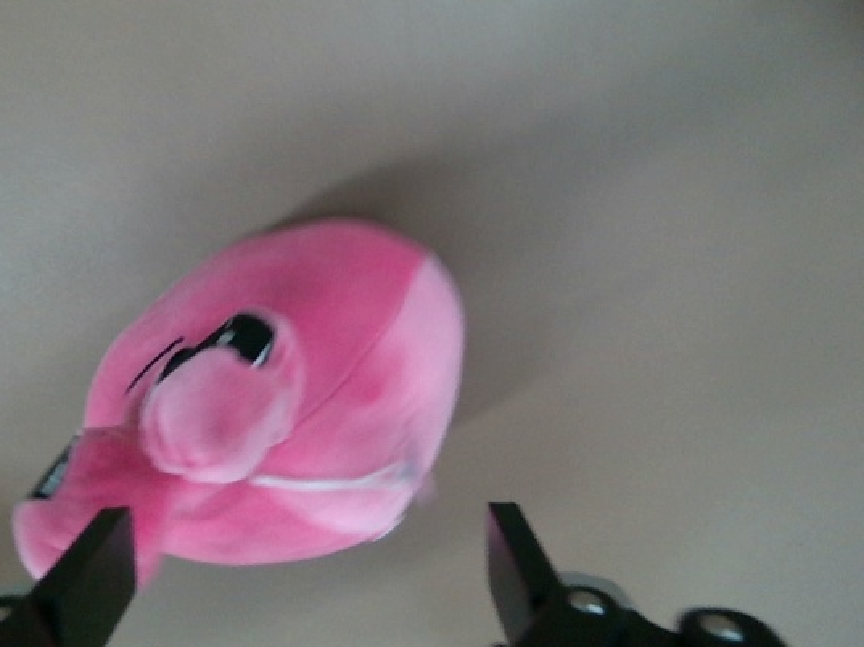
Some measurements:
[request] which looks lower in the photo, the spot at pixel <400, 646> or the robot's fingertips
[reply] the spot at pixel <400, 646>
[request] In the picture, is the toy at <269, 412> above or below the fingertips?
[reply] above
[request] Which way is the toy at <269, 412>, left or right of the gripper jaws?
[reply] left
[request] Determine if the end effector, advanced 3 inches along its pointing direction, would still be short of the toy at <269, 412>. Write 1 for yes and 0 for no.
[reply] 0
